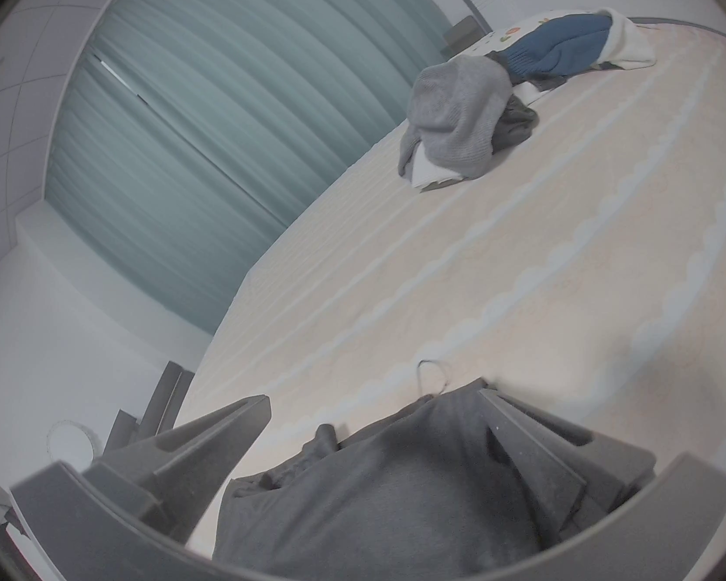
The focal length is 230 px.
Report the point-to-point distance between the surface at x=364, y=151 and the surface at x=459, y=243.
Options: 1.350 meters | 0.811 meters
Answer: 1.350 meters
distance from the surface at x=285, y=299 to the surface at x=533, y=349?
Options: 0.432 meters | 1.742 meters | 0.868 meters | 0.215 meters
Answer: 0.432 meters
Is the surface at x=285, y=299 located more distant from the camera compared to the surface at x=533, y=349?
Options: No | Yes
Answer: Yes
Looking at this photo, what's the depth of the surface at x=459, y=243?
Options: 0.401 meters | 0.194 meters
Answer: 0.194 meters
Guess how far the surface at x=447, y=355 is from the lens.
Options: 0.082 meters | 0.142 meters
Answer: 0.142 meters
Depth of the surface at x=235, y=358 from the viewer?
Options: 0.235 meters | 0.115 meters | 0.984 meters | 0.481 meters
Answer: 0.481 meters
